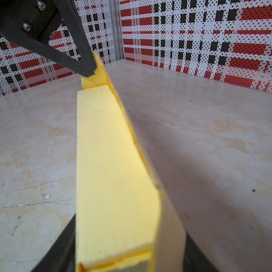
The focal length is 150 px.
three-part gripper move to the paper box @ (107, 164) ... Left: 7 mm, up: 33 mm, forward: 9 mm
